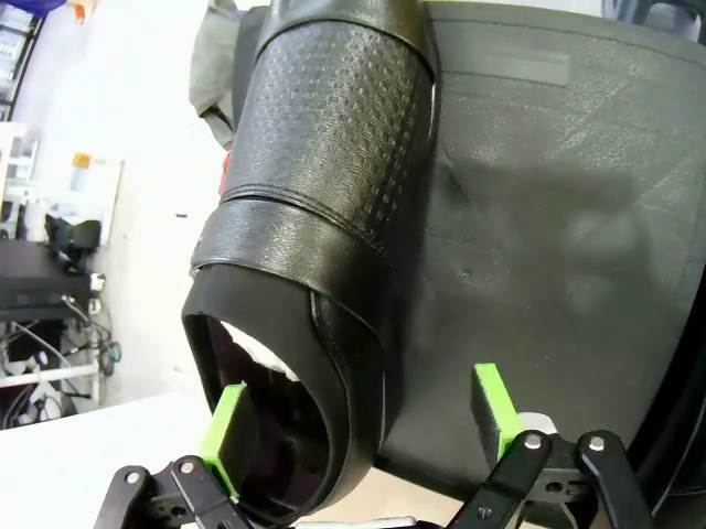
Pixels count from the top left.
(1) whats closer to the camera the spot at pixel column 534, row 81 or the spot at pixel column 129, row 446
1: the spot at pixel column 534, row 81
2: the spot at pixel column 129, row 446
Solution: 1
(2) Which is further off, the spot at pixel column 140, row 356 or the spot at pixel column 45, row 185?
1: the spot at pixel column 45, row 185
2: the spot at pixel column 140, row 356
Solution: 1
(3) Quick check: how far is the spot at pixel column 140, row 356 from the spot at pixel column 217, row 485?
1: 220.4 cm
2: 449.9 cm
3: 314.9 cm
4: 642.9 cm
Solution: 1
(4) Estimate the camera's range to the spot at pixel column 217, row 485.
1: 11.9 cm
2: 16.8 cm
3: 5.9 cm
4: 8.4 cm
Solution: 4
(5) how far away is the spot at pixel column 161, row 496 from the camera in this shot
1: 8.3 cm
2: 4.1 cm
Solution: 1
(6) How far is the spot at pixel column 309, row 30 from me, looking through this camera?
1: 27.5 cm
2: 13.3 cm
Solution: 2
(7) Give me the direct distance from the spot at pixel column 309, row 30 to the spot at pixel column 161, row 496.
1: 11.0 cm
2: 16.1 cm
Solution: 2
